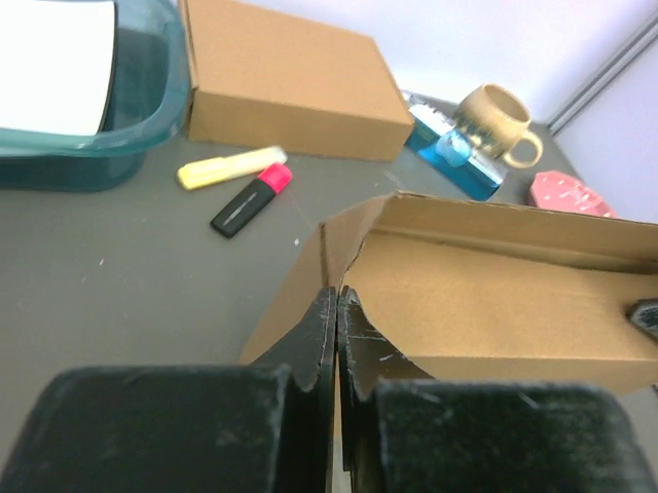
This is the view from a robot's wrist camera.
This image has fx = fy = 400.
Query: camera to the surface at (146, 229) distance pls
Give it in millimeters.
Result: I'd estimate 340 millimeters.
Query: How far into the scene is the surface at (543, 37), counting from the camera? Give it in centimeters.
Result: 66.5 centimeters from the camera.
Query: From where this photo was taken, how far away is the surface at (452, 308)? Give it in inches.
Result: Roughly 7.2 inches.
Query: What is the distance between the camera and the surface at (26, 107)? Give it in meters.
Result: 0.308 meters, roughly.
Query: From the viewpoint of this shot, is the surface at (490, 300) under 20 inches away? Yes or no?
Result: yes
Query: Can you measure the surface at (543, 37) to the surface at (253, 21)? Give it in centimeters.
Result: They're about 49.3 centimeters apart.
